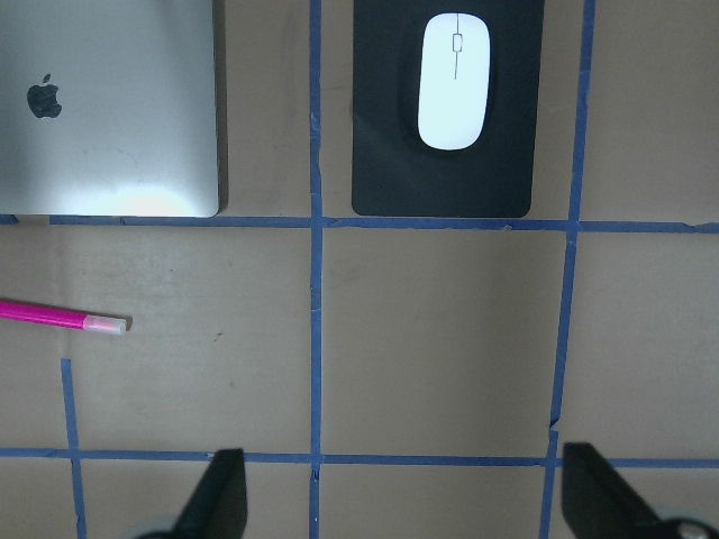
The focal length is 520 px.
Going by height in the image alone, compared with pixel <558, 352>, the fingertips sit lower.
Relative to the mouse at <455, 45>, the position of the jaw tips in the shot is lower.
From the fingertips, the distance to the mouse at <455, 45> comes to 15.0 inches.
